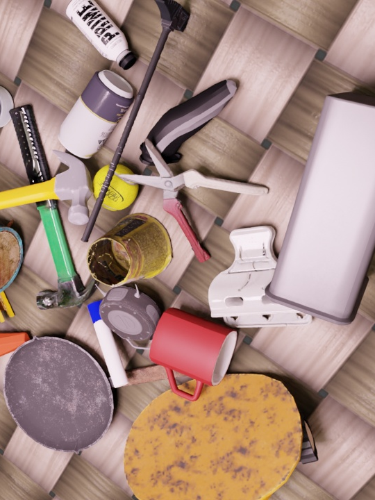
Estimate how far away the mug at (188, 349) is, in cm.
90.5
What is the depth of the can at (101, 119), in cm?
89.2
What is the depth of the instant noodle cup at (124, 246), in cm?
90.2
